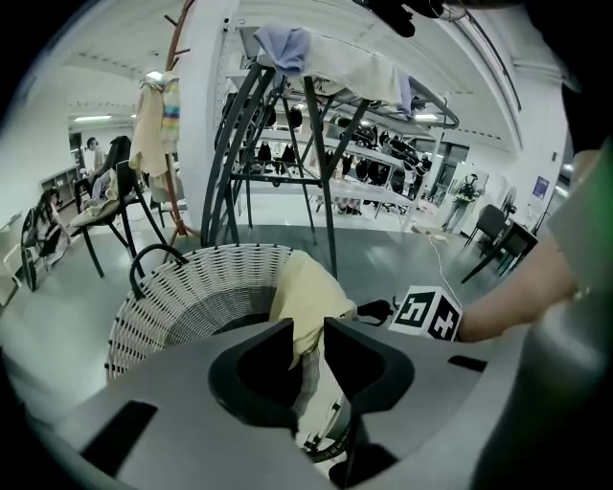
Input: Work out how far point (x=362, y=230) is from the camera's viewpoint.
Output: 55.7 inches.
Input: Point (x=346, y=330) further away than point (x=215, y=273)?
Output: No.
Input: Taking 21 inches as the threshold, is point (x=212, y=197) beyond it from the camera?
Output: No.
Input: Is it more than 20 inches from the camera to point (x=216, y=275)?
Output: No.
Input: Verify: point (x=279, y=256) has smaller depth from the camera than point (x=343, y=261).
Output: Yes.
